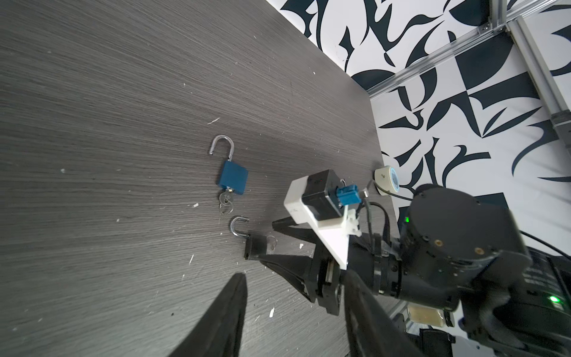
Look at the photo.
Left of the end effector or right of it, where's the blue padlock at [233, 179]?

Left.

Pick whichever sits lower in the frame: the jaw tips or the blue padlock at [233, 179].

The jaw tips.

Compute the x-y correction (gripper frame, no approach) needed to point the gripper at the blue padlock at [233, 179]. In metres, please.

Left 0.079 metres, down 0.047 metres.

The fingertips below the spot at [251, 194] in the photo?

Yes.

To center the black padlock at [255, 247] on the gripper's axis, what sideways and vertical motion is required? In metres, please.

Left 0.049 metres, down 0.126 metres.

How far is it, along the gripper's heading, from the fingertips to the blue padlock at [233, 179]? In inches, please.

About 7.2 inches.

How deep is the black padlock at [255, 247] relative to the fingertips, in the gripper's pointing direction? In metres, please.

About 0.143 metres.

